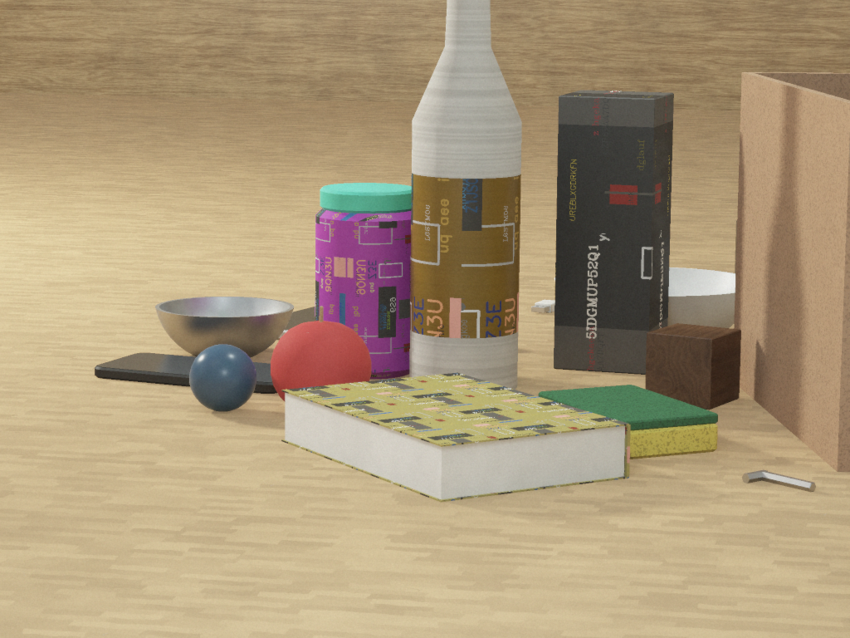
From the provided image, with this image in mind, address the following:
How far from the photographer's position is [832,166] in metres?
1.529

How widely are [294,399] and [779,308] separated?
1.090ft

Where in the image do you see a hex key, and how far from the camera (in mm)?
(779, 480), 1481 mm

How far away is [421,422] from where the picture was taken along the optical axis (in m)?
1.487

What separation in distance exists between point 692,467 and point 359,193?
1.226 feet

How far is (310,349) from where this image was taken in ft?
5.396

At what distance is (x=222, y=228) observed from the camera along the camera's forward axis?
2668mm

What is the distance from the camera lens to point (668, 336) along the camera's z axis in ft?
5.627

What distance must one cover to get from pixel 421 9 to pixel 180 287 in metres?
2.302

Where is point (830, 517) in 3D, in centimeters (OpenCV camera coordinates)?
(22.4, 10.9, 140.4)

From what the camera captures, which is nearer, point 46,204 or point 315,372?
point 315,372

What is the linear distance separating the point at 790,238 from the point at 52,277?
2.864 feet

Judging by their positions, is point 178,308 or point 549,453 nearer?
point 549,453

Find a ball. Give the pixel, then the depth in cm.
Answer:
(222,377), 165.8 cm

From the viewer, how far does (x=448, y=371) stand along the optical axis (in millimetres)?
1747

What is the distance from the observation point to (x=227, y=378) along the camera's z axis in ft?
5.442

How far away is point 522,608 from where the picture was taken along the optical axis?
1211 mm

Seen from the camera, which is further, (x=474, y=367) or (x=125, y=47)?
(x=125, y=47)

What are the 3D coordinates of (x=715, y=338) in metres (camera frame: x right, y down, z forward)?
(0.195, 0.013, 1.704)
